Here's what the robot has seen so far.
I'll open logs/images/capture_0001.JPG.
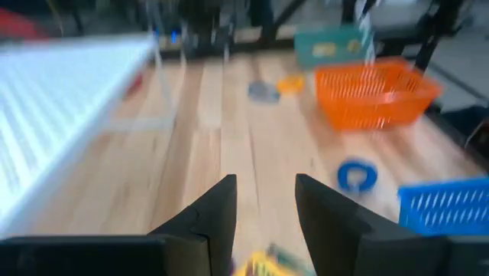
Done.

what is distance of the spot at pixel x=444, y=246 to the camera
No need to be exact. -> 0.04 meters, roughly.
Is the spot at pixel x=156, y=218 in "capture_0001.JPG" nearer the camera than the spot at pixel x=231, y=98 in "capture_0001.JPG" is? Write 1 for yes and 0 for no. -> 1
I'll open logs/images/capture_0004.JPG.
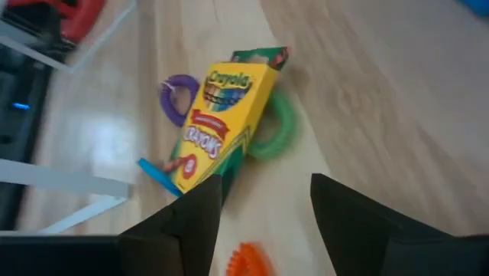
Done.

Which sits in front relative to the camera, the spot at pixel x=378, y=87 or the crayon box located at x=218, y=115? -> That would be the spot at pixel x=378, y=87.
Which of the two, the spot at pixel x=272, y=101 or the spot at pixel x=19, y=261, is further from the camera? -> Farther: the spot at pixel x=272, y=101
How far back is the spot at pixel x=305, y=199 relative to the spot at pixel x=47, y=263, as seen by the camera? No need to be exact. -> The spot at pixel x=305, y=199 sits 0.10 meters further back.
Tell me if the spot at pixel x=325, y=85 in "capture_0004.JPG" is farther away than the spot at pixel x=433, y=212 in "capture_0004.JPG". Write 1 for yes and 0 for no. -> 1
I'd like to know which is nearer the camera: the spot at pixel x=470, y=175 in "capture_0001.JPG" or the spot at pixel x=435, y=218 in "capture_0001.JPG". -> The spot at pixel x=435, y=218 in "capture_0001.JPG" is the nearer one.
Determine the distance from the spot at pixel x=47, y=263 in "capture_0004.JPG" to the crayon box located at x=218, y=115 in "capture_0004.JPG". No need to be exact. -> My estimate is 0.14 meters.
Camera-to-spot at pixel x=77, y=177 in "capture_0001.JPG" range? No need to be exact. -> That's 0.34 meters.
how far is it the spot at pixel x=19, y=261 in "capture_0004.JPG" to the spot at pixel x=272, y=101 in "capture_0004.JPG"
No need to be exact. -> ~0.15 meters
